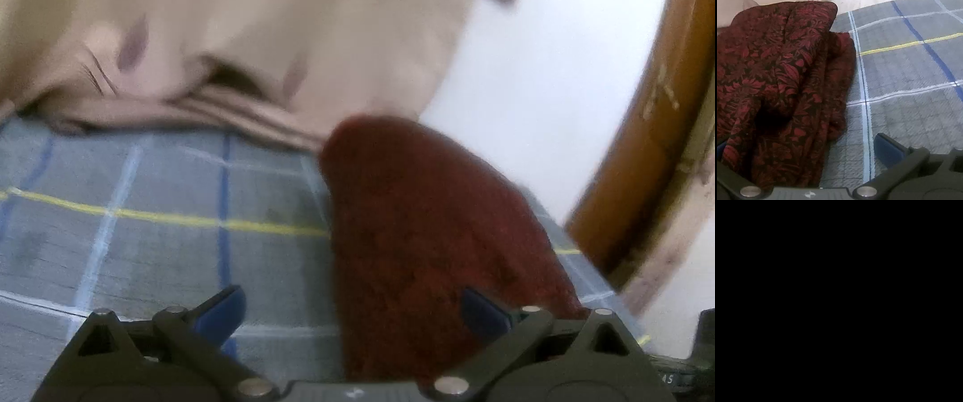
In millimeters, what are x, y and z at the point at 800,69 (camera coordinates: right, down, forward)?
(-28, -22, 139)

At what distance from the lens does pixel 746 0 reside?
16.45 inches

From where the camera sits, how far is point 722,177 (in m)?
0.058

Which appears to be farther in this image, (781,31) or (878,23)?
(878,23)

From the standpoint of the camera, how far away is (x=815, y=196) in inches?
2.23

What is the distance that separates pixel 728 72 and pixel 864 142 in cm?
12.9

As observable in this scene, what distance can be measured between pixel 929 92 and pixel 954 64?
2.39 inches

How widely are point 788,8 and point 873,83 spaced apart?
126 mm

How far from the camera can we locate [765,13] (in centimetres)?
19.1

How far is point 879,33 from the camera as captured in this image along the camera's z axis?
32.1cm

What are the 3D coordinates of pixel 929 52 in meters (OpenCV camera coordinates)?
(0.120, -0.060, 0.238)

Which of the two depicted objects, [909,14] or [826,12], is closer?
[826,12]

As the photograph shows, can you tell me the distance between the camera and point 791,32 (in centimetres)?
16.6

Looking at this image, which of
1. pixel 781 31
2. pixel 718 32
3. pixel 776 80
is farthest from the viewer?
pixel 718 32

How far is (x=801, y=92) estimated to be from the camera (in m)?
0.133

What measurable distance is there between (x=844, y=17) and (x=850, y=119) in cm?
30.9

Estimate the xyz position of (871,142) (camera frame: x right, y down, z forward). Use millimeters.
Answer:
(26, 34, 160)

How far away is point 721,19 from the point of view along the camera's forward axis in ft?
1.334

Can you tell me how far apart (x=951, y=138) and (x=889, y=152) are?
6.5 centimetres

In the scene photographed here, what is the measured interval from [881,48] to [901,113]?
140 millimetres

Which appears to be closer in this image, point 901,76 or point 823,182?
point 823,182

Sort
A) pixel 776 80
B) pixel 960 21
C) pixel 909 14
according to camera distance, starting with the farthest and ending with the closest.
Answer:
pixel 909 14
pixel 960 21
pixel 776 80

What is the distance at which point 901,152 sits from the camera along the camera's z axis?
99 mm
